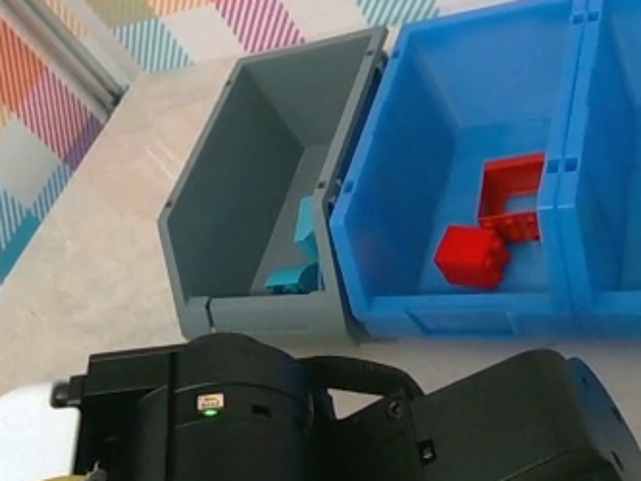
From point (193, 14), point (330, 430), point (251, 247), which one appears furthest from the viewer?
point (193, 14)

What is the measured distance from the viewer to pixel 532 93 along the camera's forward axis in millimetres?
596

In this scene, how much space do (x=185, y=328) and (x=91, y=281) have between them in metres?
0.236

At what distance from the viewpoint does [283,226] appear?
27.36 inches

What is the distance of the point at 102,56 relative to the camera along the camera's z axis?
103.3 centimetres

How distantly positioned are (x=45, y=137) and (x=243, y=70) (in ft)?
1.465

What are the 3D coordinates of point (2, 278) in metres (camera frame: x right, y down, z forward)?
(-0.387, 0.046, 0.957)

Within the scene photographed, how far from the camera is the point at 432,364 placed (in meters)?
0.530

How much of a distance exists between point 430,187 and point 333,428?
0.392m

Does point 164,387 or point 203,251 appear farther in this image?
point 203,251

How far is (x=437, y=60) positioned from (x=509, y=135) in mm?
87

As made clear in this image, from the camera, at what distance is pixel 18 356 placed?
779mm

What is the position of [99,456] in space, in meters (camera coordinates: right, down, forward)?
(-0.058, 0.057, 0.207)

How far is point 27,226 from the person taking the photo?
988mm

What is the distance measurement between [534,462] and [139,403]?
108 millimetres

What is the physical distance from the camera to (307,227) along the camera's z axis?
627 millimetres

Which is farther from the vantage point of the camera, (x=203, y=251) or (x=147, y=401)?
(x=203, y=251)

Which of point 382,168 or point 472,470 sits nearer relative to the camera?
point 472,470

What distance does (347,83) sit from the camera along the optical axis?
66.0cm

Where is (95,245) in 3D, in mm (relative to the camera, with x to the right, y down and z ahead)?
(-241, 5, 837)

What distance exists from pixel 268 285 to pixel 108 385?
0.395m

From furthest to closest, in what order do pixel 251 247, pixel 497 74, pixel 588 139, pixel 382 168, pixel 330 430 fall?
pixel 251 247, pixel 497 74, pixel 382 168, pixel 588 139, pixel 330 430

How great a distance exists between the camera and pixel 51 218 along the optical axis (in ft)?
3.016
